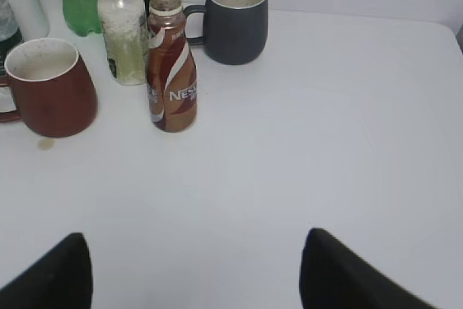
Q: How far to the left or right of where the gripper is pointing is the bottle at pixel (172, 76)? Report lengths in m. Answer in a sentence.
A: The side offset from the fingertips to the bottle at pixel (172, 76) works out to 0.021 m left.
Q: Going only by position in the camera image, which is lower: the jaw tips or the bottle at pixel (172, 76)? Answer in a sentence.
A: In the camera image, the jaw tips appear lower than the bottle at pixel (172, 76).
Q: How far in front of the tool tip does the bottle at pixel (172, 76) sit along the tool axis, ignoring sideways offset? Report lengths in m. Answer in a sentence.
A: The approach-axis offset between the TCP and the bottle at pixel (172, 76) is 0.322 m.
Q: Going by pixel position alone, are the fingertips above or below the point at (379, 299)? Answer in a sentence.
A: In the picture, the fingertips are above the point at (379, 299).
